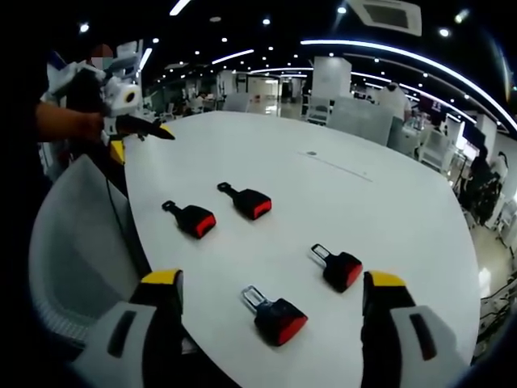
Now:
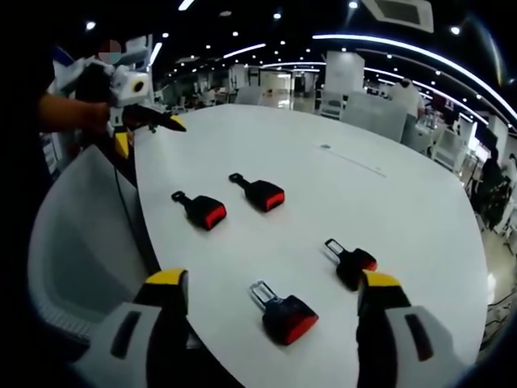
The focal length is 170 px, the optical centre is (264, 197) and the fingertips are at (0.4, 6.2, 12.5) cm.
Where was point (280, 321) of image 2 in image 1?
[271, 323]
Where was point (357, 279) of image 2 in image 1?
[345, 281]
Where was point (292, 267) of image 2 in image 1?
[280, 272]
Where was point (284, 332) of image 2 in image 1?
[276, 333]
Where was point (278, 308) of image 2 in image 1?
[268, 311]
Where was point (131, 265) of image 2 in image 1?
[124, 273]
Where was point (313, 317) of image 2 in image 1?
[302, 318]
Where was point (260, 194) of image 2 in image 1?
[248, 202]
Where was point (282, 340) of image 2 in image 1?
[274, 341]
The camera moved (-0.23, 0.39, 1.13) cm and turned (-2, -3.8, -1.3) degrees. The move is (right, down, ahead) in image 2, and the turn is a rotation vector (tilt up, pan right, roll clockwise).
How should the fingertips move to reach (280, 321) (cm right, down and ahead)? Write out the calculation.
Same point in image 1: (271, 323)
Lens distortion: too large to triangulate
Depth by eye ≈ 14.2 cm
Right of the camera ≈ 1.7 cm
Down from the camera ≈ 12.8 cm
From the fingertips = (right, down, depth) - fingertips = (1.7, 12.8, 14.2) - (0.4, 6.2, 12.5) = (1.3, 6.6, 1.7) cm
Is that point where the fingertips would close? no
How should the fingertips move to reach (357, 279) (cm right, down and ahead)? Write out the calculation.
Same point in image 1: (345, 281)
Lens distortion: too large to triangulate
Depth by eye ≈ 17.6 cm
Right of the camera ≈ 11.9 cm
Down from the camera ≈ 10.5 cm
From the fingertips = (right, down, depth) - fingertips = (11.9, 10.5, 17.6) - (0.4, 6.2, 12.5) = (11.5, 4.3, 5.1) cm
Is that point where the fingertips would close? no
